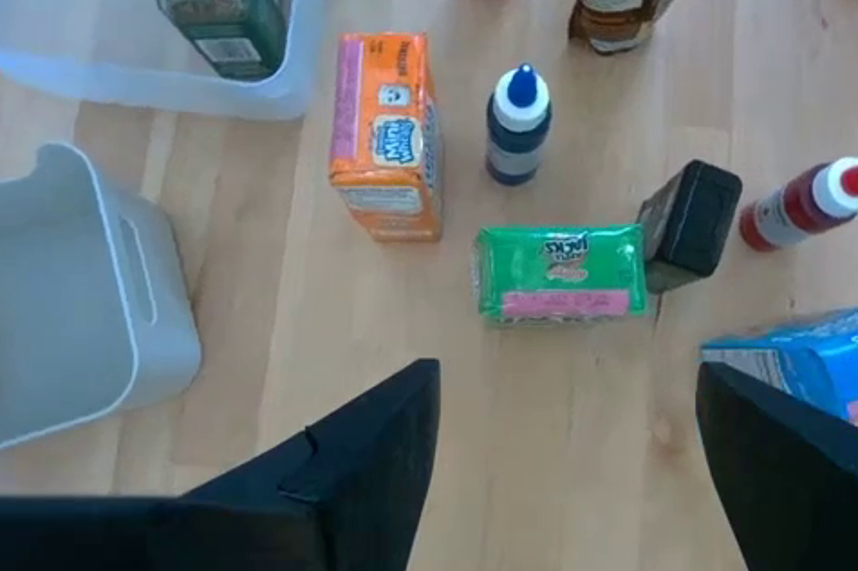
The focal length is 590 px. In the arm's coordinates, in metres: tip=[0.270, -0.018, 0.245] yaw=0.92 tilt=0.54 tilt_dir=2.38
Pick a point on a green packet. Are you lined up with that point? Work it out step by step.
Green packet: pixel (553, 271)
Where the gripper would land: (504, 391)
Error right in the picture: about 0.015 m
Error up in the picture: about 0.049 m
Picture right, in the arm's axes = (cos(yaw), sin(yaw)) = (cos(0.92), sin(0.92)) = (0.606, 0.796)
Picture up, in the arm's axes = (-sin(yaw), cos(yaw)) = (-0.796, 0.606)
Move = error right * picture right + error up * picture up = 0.015 * (0.606, 0.796) + 0.049 * (-0.796, 0.606) = (-0.030, 0.042) m
New position = tip + move = (0.270, -0.018) + (-0.030, 0.042) = (0.240, 0.024) m
Length of the move = sqrt((-0.030)^2 + 0.042^2) = 0.052 m
Lined up (within 0.02 m)? 0.052 >= 0.02, so no
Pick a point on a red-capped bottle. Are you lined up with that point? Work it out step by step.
Red-capped bottle: pixel (835, 188)
Where the gripper would land: (504, 391)
Error right in the picture: about 0.161 m
Error up in the picture: about 0.099 m
Picture right, in the arm's axes = (cos(yaw), sin(yaw)) = (cos(0.92), sin(0.92)) = (0.606, 0.796)
Picture up, in the arm's axes = (-sin(yaw), cos(yaw)) = (-0.796, 0.606)
Move = error right * picture right + error up * picture up = 0.161 * (0.606, 0.796) + 0.099 * (-0.796, 0.606) = (0.019, 0.188) m
New position = tip + move = (0.270, -0.018) + (0.019, 0.188) = (0.289, 0.170) m
Length of the move = sqrt(0.019^2 + 0.188^2) = 0.189 m
Lined up (within 0.02 m)? 0.189 >= 0.02, so no
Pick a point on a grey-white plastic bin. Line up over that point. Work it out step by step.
Grey-white plastic bin: pixel (51, 244)
Where the gripper would land: (504, 391)
Error right in the picture: about -0.276 m
Error up in the picture: about 0.087 m
Picture right, in the arm's axes = (cos(yaw), sin(yaw)) = (cos(0.92), sin(0.92)) = (0.606, 0.796)
Picture up, in the arm's axes = (-sin(yaw), cos(yaw)) = (-0.796, 0.606)
Move = error right * picture right + error up * picture up = -0.276 * (0.606, 0.796) + 0.087 * (-0.796, 0.606) = (-0.237, -0.167) m
New position = tip + move = (0.270, -0.018) + (-0.237, -0.167) = (0.033, -0.185) m
Length of the move = sqrt((-0.237)^2 + (-0.167)^2) = 0.290 m
Already lined up (within 0.02 m)? 0.290 >= 0.02, so no
